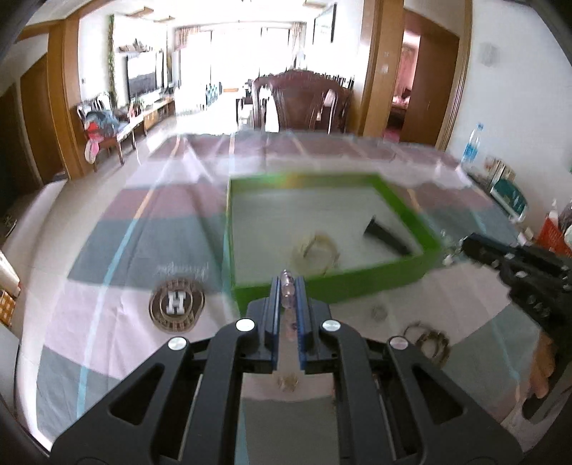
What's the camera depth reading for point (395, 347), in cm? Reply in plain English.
Point (395, 347) appears at a camera distance of 6.2 centimeters.
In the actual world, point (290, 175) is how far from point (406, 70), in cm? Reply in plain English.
The distance from point (290, 175) to point (406, 70) is 671.9 centimeters.
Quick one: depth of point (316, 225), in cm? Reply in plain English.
The camera depth at point (316, 225) is 37.0 centimeters.
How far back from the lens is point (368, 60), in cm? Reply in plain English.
From the lens, point (368, 60) is about 165.6 centimeters away.
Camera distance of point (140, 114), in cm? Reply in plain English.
Measured from the camera, point (140, 114) is 265.5 centimeters away.
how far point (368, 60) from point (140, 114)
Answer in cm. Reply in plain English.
Point (140, 114) lies at a distance from point (368, 60) of about 336.5 centimeters.
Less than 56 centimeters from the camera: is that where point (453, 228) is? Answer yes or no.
Yes
